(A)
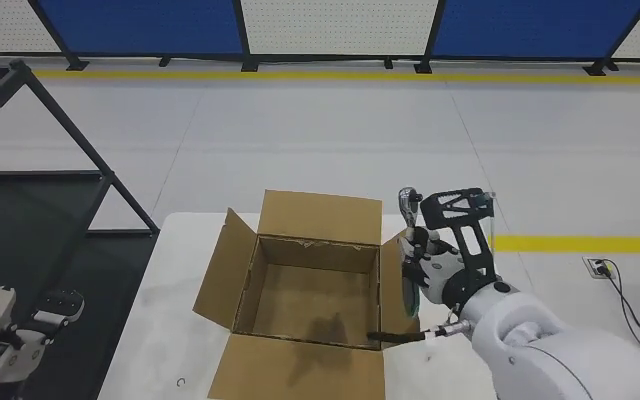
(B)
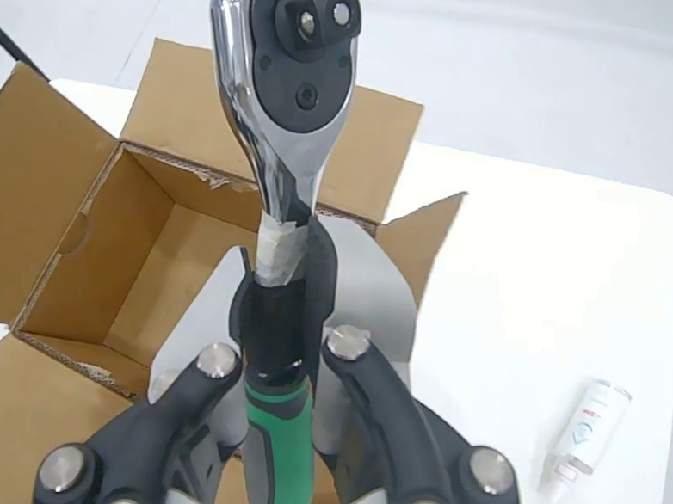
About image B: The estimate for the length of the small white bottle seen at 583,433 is five inches.
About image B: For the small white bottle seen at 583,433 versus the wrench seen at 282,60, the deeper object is the small white bottle.
